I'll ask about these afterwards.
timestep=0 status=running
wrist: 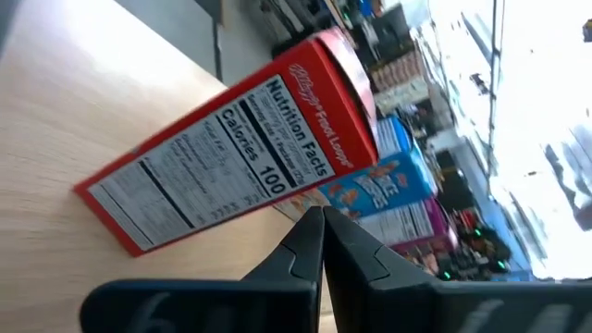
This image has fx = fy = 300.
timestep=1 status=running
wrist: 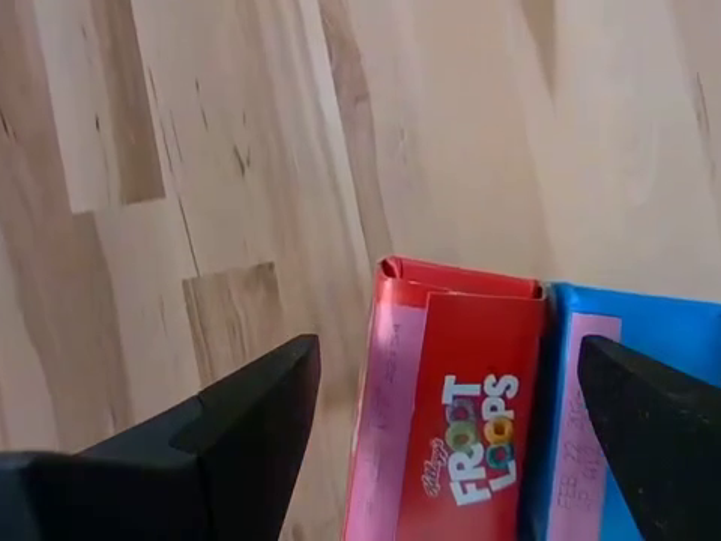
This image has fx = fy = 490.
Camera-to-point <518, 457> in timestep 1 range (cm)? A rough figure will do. Roughly 11cm
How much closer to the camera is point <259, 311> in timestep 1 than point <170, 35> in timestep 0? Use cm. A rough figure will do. 173cm
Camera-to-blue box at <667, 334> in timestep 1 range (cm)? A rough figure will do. Roughly 11cm
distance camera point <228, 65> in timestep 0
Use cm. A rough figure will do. Roughly 252cm
